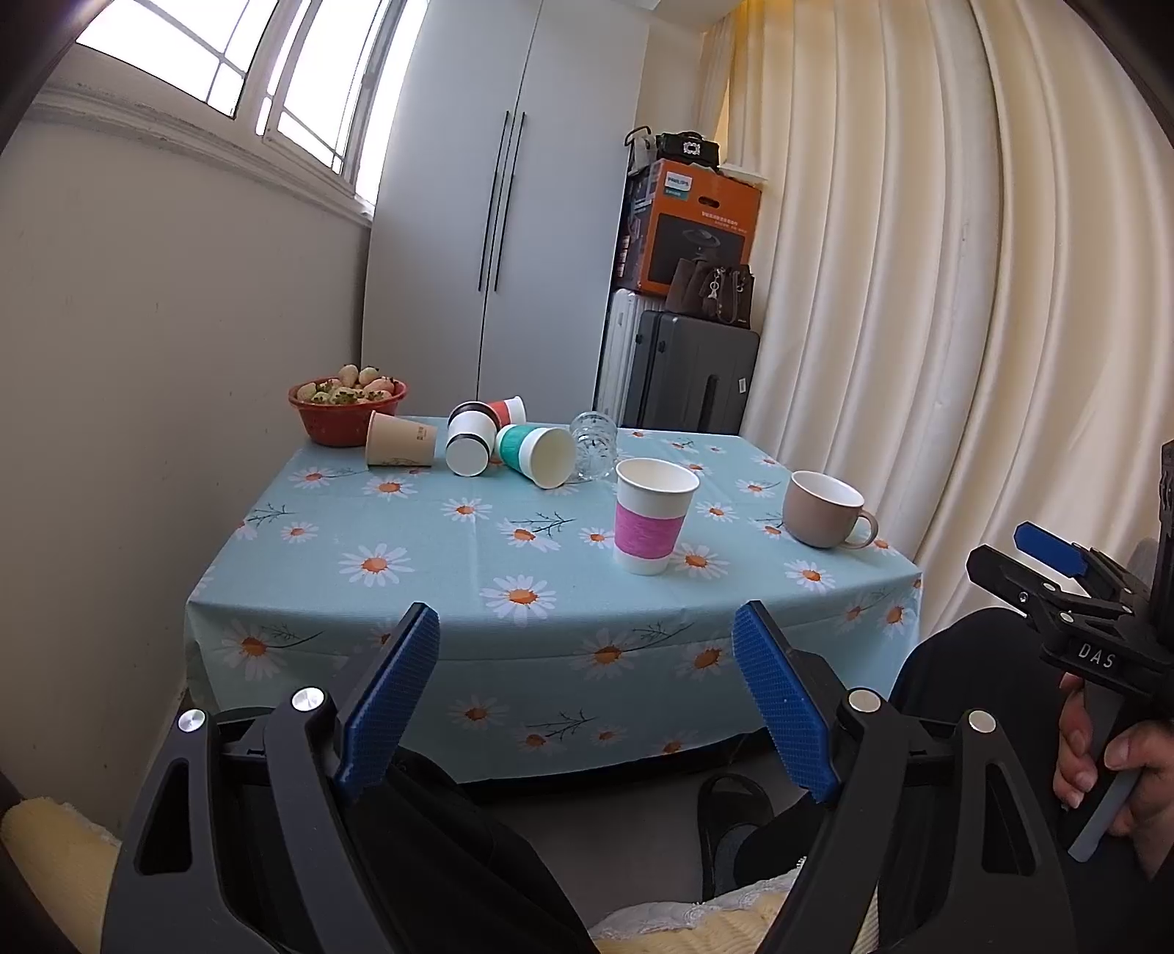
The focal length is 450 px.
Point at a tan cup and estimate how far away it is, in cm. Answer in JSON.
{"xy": [399, 440], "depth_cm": 51.4}
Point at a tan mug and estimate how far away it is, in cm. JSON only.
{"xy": [826, 508], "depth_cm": 46.3}
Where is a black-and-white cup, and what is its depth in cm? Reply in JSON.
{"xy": [469, 438], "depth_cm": 52.5}
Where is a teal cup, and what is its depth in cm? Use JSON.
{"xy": [537, 453], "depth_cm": 52.1}
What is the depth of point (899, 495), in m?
0.929
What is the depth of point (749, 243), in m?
1.496
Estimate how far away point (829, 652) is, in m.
0.461
